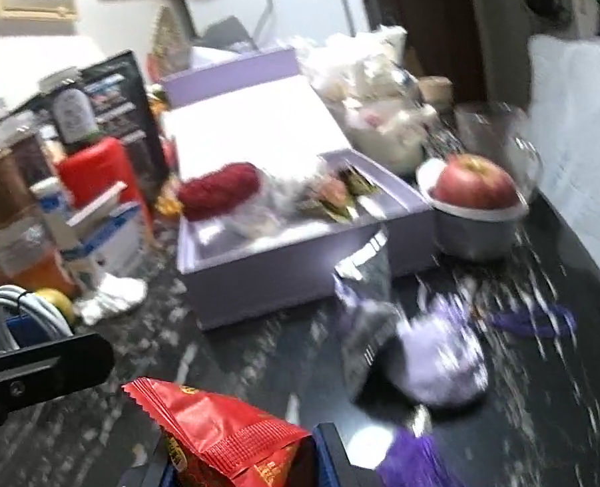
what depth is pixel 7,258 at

37.3 cm

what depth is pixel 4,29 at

54.1 cm

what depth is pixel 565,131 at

53.6 cm

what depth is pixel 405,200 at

39.8 cm

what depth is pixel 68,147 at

46.8 cm

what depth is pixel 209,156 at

54.9 cm

